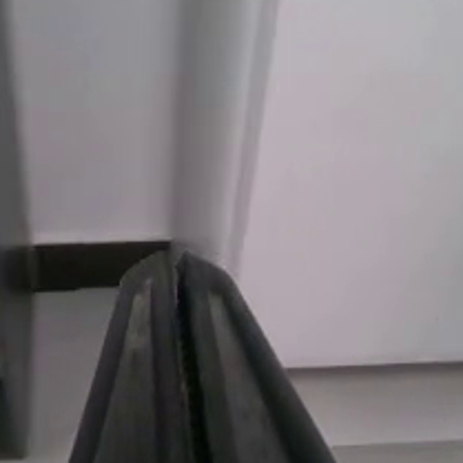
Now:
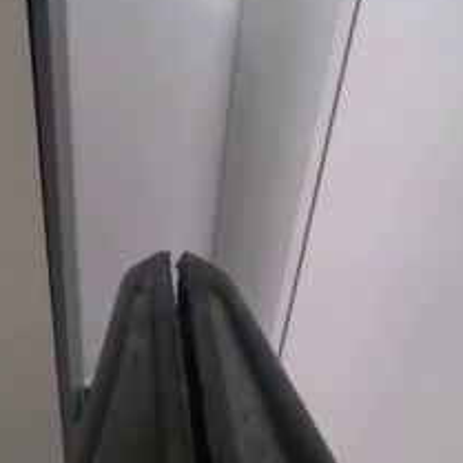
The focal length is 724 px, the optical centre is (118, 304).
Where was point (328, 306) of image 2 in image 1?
out of view
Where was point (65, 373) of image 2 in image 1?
out of view
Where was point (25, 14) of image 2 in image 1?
out of view
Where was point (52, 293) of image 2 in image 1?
out of view
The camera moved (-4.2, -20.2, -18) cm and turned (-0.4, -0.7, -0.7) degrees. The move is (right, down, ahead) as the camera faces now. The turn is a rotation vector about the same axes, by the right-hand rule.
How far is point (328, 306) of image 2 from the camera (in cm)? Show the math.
In image 1: out of view, so can't triangulate
Depth by eye ≈ 60.0 cm
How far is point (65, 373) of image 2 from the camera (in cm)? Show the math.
In image 1: out of view, so can't triangulate
Depth by eye ≈ 64.1 cm
